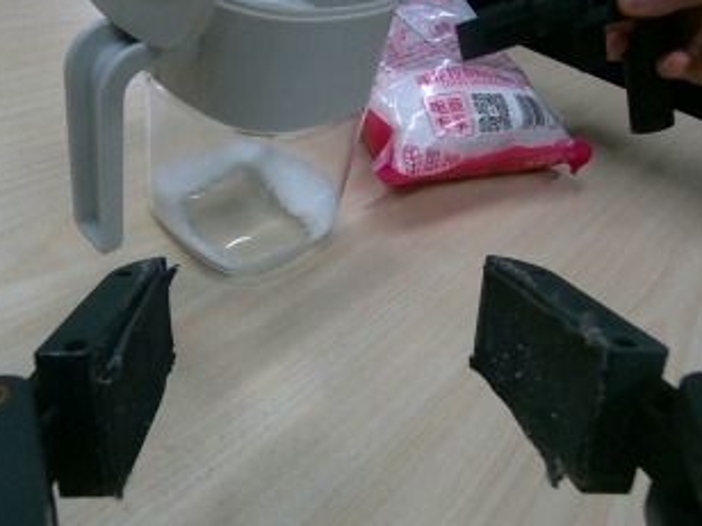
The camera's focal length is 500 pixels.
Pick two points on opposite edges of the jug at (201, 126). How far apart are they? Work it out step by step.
True size ≈ 9.7 cm
Opposite edges: (69, 126), (358, 126)
Size in pixels = 358 - 69 = 289 px
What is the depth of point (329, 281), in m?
0.21
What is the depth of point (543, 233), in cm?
26.0
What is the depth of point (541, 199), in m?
0.29
